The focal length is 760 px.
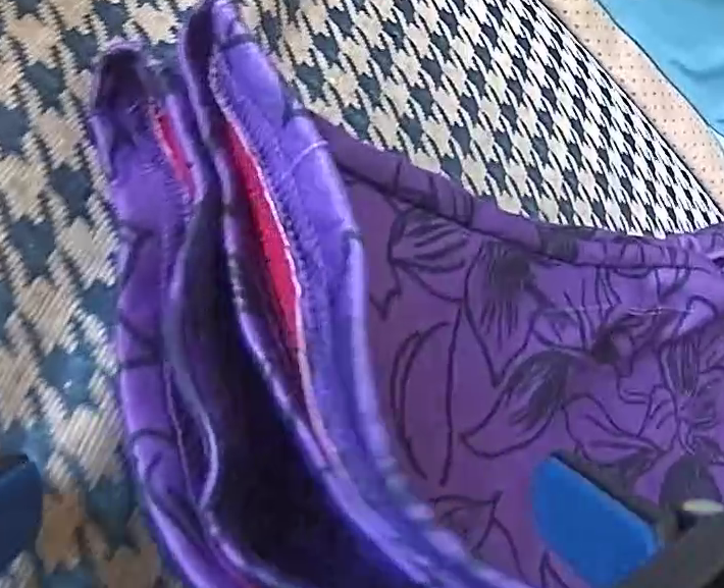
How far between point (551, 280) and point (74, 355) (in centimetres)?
19.9

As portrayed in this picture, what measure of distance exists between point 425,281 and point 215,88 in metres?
0.107

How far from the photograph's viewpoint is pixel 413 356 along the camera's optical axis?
0.791 feet

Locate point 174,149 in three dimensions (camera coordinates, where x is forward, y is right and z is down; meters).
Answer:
(0.180, -0.045, -0.035)

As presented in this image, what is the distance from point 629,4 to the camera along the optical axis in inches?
19.10

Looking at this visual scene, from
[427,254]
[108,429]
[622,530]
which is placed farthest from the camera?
[427,254]

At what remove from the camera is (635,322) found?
32.3cm

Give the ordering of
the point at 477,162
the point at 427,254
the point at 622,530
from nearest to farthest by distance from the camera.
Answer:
1. the point at 622,530
2. the point at 427,254
3. the point at 477,162

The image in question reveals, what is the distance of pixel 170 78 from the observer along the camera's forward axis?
0.596 ft

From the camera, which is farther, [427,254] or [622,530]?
[427,254]

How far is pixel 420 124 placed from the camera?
12.43 inches

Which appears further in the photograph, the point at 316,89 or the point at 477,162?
the point at 477,162

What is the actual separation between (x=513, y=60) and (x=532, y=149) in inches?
2.22

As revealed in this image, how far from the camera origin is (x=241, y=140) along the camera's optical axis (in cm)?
17.2

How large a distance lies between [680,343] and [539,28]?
0.205 m

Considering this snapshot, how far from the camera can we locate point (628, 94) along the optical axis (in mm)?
493

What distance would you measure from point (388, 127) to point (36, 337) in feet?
0.580

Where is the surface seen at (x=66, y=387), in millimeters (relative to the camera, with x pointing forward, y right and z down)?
(166, -68, 22)

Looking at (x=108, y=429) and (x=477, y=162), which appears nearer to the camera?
(x=108, y=429)

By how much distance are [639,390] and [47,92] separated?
27.2 cm

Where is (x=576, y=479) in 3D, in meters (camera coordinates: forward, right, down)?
(0.121, 0.036, 0.031)

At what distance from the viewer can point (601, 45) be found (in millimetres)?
479

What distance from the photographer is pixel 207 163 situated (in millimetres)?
173
